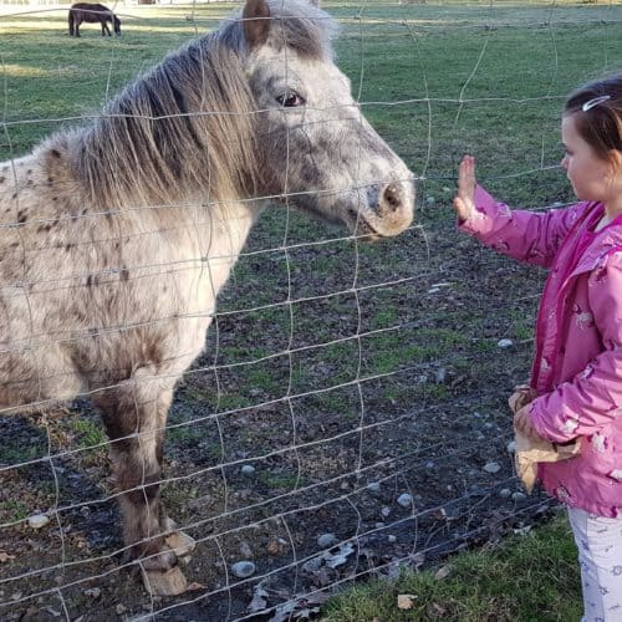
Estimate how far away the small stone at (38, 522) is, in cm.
340.4
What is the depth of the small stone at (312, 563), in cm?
311.9
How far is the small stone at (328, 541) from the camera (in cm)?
326.8
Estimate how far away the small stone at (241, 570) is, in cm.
313.7
